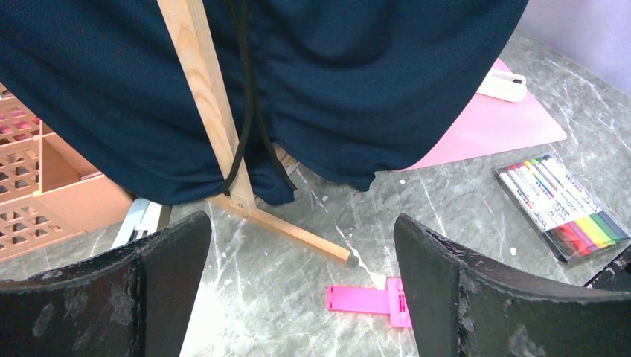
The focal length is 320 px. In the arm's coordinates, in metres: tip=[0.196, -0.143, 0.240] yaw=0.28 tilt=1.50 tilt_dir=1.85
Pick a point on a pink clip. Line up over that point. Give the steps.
Pink clip: pixel (351, 299)
Going straight down, the gripper lands at: (296, 322)
Error right in the image ≈ 0.059 m
Error up in the image ≈ 0.024 m
Image right, in the arm's axes = (cos(yaw), sin(yaw)) = (cos(0.28), sin(0.28)) = (0.961, 0.276)
Image up, in the arm's axes = (-sin(yaw), cos(yaw)) = (-0.276, 0.961)
Move = error right × image right + error up × image up = 0.059 × (0.961, 0.276) + 0.024 × (-0.276, 0.961) = (0.050, 0.039) m
Goal = tip + move = (0.196, -0.143) + (0.050, 0.039) = (0.246, -0.104) m
Distance to move = √(0.050² + 0.039²) = 0.063 m
Lined up to begin with (within 0.02 m)? 0.063 ≥ 0.02, so no
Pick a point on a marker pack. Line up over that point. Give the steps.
Marker pack: pixel (579, 230)
Going straight down, the gripper lands at: (296, 322)
Error right in the image ≈ 0.349 m
Error up in the image ≈ 0.111 m
Image right, in the arm's axes = (cos(yaw), sin(yaw)) = (cos(0.28), sin(0.28)) = (0.961, 0.276)
Image up, in the arm's axes = (-sin(yaw), cos(yaw)) = (-0.276, 0.961)
Move = error right × image right + error up × image up = 0.349 × (0.961, 0.276) + 0.111 × (-0.276, 0.961) = (0.305, 0.203) m
Goal = tip + move = (0.196, -0.143) + (0.305, 0.203) = (0.501, 0.060) m
Distance to move = √(0.305² + 0.203²) = 0.366 m
Lined up to begin with (within 0.02 m)? 0.366 ≥ 0.02, so no
